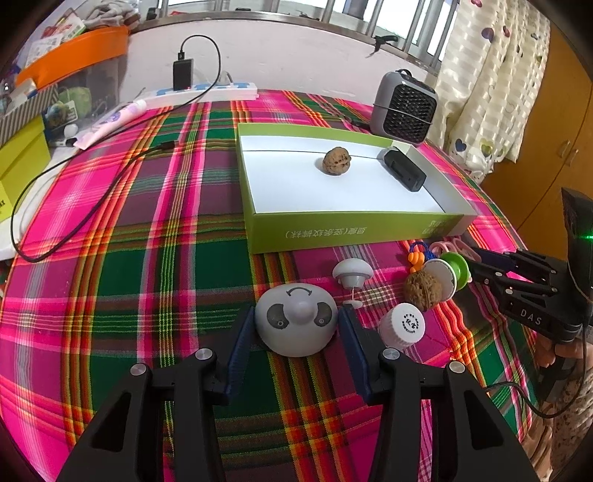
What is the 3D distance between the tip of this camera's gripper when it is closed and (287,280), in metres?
0.023

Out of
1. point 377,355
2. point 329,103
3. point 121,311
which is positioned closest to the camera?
point 377,355

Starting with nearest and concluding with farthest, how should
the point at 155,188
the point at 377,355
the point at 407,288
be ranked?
the point at 377,355
the point at 407,288
the point at 155,188

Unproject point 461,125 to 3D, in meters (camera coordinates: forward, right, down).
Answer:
(0.553, 0.583, -0.446)

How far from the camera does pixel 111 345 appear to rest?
0.093 metres

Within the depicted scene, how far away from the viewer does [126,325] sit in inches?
4.08

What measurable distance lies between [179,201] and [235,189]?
50 mm

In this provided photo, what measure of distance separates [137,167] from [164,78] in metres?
0.422

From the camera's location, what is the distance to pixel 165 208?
6.43 inches

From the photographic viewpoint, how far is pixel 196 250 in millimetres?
146

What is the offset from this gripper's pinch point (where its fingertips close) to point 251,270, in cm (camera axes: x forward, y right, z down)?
(1.5, -2.9, -2.3)

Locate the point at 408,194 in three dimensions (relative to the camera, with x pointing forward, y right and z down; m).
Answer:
(0.244, 0.134, -0.069)

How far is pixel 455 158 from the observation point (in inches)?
25.35

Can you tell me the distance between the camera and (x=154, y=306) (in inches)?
4.57

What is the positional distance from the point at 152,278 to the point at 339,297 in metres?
0.123

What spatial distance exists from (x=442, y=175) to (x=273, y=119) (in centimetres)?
25.5

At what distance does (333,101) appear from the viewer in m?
0.475

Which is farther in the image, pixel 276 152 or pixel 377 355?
pixel 276 152

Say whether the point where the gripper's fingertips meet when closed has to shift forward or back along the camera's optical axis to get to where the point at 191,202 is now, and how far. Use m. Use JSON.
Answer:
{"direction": "forward", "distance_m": 0.041}

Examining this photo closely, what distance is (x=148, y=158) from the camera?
203mm

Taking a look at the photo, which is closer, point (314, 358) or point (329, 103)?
point (314, 358)

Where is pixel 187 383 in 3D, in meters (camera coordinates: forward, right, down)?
(0.059, -0.035, 0.042)

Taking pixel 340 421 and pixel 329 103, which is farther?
pixel 329 103

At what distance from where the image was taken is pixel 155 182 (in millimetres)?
181

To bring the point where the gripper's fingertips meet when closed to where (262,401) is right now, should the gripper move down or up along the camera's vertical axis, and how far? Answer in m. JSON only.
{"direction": "down", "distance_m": 0.042}

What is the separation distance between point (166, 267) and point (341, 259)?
0.122 m

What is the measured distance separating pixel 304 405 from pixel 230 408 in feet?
0.125
